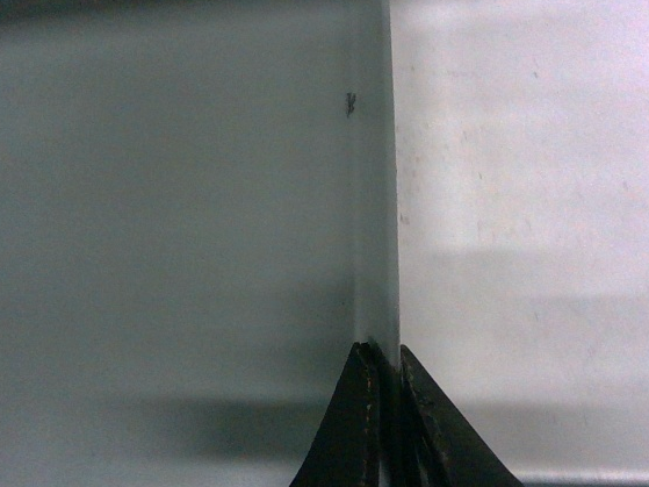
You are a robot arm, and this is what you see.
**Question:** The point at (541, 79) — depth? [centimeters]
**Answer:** 13.3 cm

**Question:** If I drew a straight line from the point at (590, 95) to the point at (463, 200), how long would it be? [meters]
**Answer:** 0.048 m

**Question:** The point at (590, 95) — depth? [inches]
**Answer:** 5.1 in

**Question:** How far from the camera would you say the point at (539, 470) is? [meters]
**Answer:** 0.096 m

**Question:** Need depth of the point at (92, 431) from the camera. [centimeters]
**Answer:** 10.9 cm

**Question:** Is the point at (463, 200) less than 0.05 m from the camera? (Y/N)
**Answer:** N

